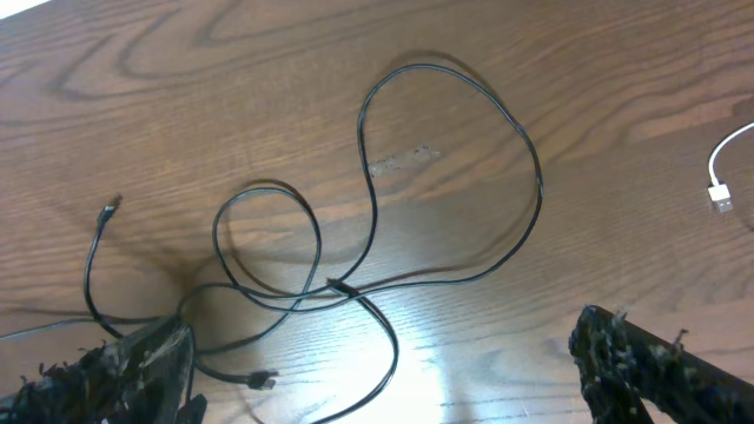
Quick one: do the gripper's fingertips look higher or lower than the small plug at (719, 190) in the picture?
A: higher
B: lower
B
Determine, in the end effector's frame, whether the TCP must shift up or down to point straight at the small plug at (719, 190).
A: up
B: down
B
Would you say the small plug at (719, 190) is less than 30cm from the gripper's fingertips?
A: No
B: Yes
A
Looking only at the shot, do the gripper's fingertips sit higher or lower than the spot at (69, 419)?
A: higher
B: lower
A
